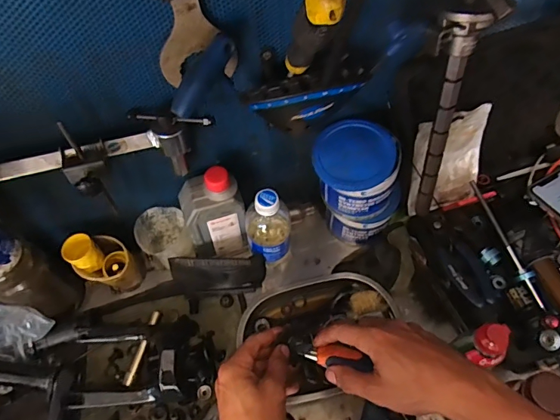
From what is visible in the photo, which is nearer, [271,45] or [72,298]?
[271,45]

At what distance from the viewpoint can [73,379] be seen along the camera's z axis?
1.873 ft

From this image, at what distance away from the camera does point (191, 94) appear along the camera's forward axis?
386 millimetres

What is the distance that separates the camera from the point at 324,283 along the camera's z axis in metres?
0.629

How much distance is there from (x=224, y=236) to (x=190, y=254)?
58mm

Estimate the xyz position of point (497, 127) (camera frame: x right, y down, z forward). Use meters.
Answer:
(0.327, -0.125, 0.634)

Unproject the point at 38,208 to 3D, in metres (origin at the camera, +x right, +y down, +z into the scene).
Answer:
(-0.306, -0.002, 0.541)

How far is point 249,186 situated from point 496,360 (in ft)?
1.225

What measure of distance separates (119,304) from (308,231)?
304 mm

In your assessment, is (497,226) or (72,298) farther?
(72,298)

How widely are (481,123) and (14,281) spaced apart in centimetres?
61.7

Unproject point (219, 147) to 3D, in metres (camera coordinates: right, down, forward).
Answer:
(-0.078, -0.080, 0.547)

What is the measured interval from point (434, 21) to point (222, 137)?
271mm

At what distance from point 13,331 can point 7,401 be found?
0.092 meters

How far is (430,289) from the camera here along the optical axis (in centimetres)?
61.0

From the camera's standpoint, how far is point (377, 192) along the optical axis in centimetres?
52.2

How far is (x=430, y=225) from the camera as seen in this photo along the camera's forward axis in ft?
2.048

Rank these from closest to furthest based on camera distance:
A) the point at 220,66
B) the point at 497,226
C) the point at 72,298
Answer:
1. the point at 220,66
2. the point at 497,226
3. the point at 72,298

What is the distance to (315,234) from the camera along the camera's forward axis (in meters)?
0.685

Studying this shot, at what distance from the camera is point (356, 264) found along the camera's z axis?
2.056ft

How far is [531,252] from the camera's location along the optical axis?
0.537 meters

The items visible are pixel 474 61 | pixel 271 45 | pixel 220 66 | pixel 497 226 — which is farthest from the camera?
pixel 497 226
